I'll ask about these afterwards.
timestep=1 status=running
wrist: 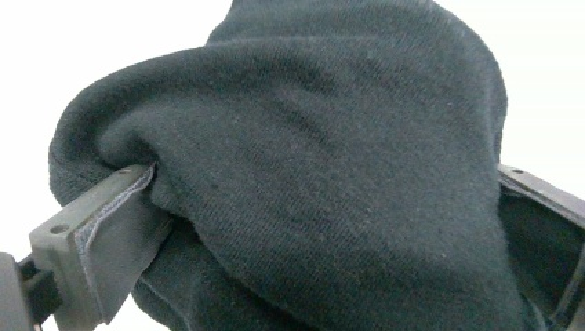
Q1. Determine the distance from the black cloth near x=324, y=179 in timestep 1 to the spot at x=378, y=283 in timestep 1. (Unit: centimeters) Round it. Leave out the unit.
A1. 2

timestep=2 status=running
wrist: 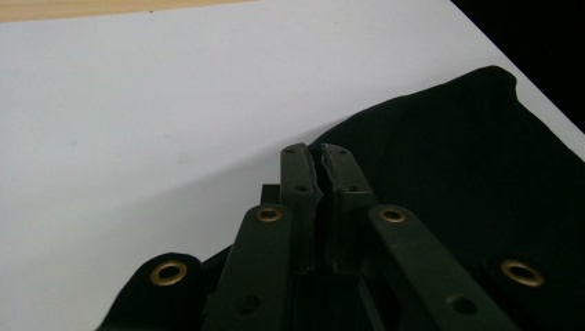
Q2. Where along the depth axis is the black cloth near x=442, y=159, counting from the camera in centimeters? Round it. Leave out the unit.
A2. 26

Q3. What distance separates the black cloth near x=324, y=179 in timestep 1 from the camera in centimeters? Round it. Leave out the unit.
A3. 6

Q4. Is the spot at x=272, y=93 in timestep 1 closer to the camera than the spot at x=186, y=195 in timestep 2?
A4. Yes.

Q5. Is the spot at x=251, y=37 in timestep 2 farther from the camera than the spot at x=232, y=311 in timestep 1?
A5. Yes.

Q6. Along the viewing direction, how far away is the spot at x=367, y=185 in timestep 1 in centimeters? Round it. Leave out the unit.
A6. 6

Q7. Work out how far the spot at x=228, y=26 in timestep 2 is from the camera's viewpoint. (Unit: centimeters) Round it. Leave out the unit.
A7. 27

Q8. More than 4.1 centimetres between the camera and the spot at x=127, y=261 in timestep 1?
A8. Yes.

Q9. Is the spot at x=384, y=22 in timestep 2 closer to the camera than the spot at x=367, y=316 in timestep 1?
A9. No.

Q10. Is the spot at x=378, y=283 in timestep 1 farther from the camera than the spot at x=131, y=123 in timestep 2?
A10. No.

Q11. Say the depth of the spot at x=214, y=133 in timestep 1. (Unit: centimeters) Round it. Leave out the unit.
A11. 7

